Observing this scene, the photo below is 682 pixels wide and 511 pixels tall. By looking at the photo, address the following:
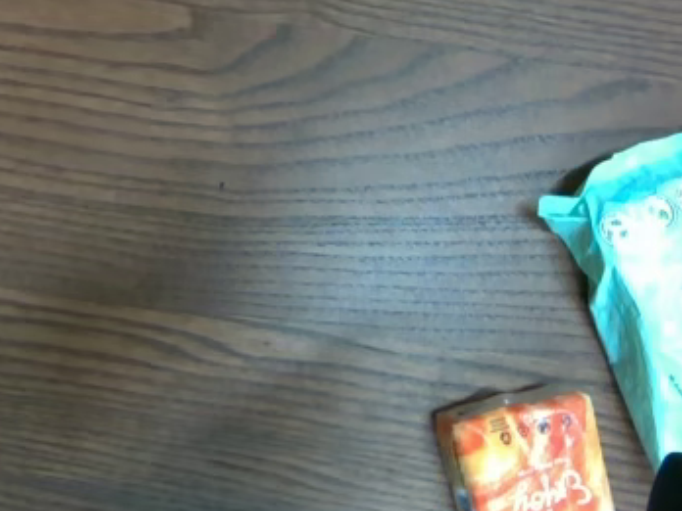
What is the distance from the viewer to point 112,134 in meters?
0.25

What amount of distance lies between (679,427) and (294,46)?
0.20 metres

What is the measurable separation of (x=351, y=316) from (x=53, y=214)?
12.5 cm

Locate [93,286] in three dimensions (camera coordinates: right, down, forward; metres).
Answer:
(-0.098, 0.012, 0.243)

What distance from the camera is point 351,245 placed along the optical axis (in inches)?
10.02

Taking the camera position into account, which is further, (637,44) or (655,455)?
(637,44)

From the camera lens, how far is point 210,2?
0.25 metres

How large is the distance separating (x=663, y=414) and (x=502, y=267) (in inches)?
3.02

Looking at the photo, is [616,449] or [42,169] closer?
[42,169]

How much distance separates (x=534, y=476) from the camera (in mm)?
227

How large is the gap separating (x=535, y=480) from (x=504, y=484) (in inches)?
0.44

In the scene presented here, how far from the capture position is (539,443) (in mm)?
229

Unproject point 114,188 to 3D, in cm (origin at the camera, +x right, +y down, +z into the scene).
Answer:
(-9.0, -2.6, 24.5)

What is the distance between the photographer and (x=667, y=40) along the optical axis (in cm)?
27.3

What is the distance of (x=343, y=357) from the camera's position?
0.25 metres

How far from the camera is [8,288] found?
239 millimetres

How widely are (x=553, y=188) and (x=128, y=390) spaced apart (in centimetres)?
18.7

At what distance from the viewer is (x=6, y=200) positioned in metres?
0.24

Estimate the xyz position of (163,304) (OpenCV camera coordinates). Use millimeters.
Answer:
(-70, 19, 245)

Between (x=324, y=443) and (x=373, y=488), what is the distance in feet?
0.09
